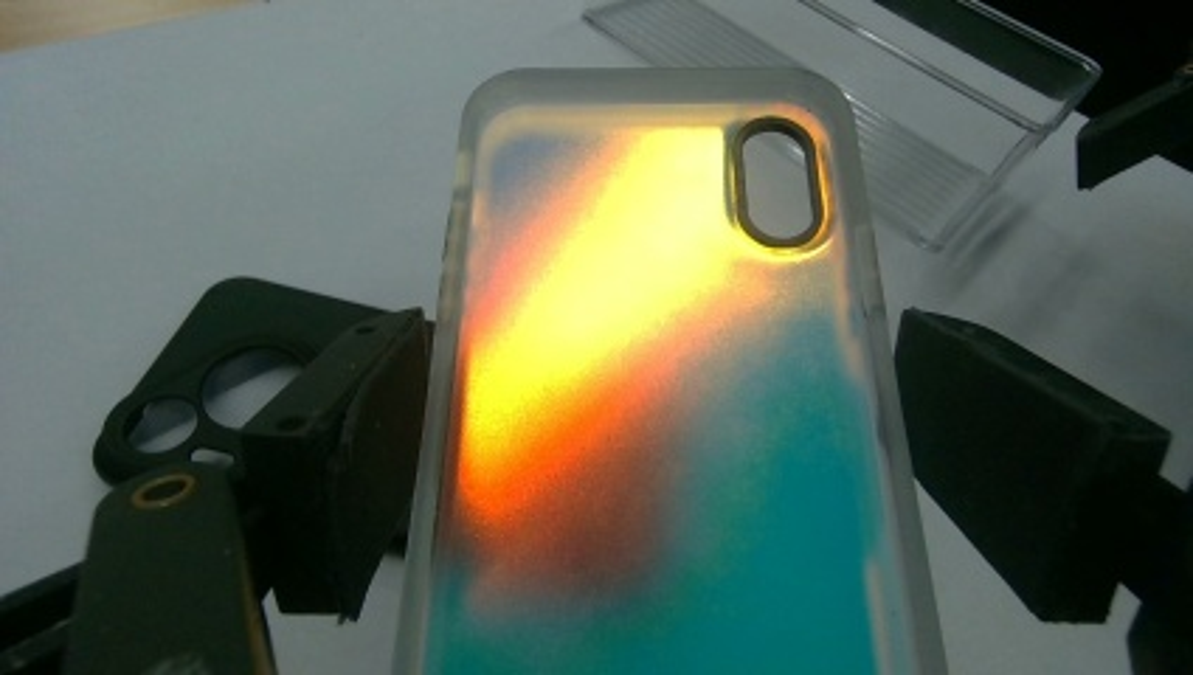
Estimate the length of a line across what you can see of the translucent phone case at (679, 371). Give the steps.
Real size ≈ 6.4 cm
Edge pixels: (431, 371), (890, 371)
Size in pixels = 890 - 431 = 459 px
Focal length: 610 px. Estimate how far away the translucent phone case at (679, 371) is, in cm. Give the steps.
Distance from the camera = focal length · real size / size in pixels = 610 · 6.4 / 459 = 8.5 cm
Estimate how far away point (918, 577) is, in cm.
7.6
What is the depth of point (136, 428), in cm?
17.4
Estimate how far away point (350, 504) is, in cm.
7.0
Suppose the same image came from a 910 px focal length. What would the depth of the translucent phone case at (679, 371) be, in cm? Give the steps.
Distance from the camera = focal length · real size / size in pixels = 910 · 6.4 / 459 = 12.7 cm
